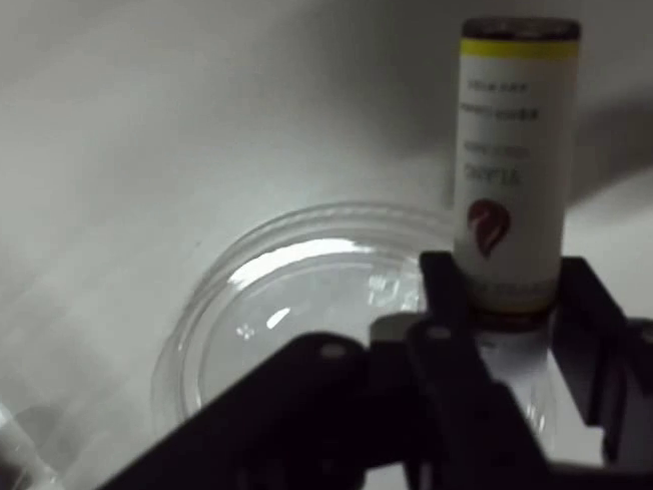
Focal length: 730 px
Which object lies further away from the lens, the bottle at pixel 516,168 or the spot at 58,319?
I'd go with the spot at 58,319.

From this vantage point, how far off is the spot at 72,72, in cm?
Around 20.7 cm.

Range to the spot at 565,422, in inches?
It's roughly 9.1 in from the lens.

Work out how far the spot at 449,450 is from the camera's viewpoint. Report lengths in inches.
3.6 in or so.

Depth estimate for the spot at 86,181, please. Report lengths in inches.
Its depth is about 8.6 in.

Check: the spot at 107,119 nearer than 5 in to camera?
Nope

